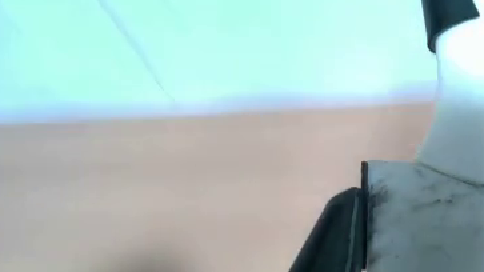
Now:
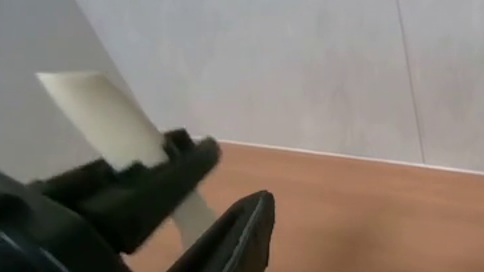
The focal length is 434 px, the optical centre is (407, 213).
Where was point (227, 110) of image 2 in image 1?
out of view
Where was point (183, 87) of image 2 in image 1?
out of view
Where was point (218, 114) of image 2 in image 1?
out of view
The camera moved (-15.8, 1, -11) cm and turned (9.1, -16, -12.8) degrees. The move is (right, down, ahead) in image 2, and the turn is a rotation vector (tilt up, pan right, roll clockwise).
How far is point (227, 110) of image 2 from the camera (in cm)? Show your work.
Match in image 1: out of view, so can't triangulate
Estimated depth: about 98.7 cm
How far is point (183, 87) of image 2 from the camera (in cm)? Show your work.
Match in image 1: out of view, so can't triangulate
Estimated depth: about 100.7 cm
